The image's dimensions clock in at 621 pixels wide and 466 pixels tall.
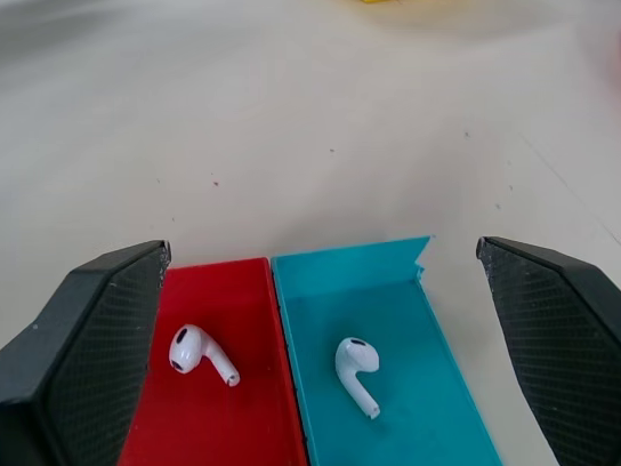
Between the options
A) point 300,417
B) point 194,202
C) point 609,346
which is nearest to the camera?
point 609,346

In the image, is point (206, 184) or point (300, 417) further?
point (206, 184)

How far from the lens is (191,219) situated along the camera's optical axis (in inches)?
9.99

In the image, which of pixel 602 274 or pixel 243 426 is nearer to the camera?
pixel 602 274

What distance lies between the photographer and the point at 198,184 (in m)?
0.274

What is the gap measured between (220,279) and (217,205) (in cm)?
7.9

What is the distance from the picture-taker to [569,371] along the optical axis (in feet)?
0.237

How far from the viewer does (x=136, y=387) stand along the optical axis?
0.271ft

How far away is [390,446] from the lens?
0.176 meters

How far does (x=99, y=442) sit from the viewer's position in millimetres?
68

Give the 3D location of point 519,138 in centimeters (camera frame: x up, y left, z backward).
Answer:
(6.9, -15.4, -33.0)

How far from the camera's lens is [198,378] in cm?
18.8

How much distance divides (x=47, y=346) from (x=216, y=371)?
0.136m

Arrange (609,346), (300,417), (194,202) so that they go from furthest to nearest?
1. (194,202)
2. (300,417)
3. (609,346)

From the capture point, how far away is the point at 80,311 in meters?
0.066

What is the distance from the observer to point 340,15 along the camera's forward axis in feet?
1.435

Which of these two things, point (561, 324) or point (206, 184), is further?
point (206, 184)

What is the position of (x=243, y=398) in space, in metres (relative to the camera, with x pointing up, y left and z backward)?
(-0.067, 0.027, -0.184)

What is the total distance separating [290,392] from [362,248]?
0.075 metres

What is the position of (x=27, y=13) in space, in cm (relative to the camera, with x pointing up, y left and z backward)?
(20.5, 26.3, -40.9)

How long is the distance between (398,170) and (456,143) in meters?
0.057

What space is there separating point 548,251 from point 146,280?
3.08 inches

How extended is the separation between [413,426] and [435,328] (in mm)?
48
